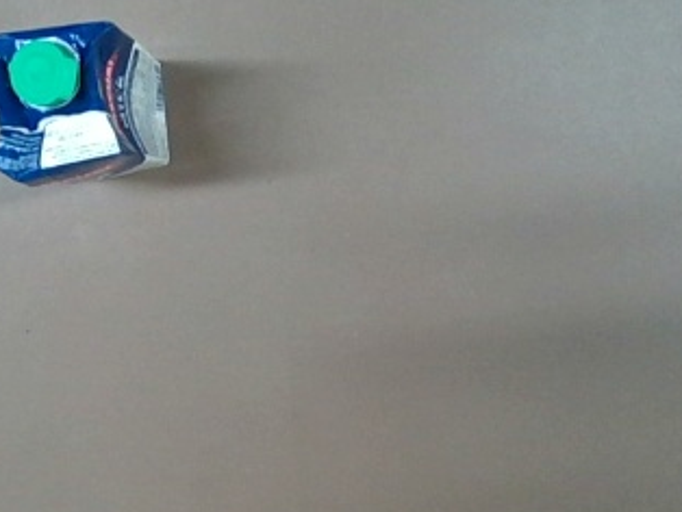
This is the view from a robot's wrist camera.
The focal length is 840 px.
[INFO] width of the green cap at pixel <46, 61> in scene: 3.4 cm.
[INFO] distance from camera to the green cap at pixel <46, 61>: 39.4 cm.
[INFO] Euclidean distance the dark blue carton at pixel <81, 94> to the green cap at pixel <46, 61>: 2.2 cm.
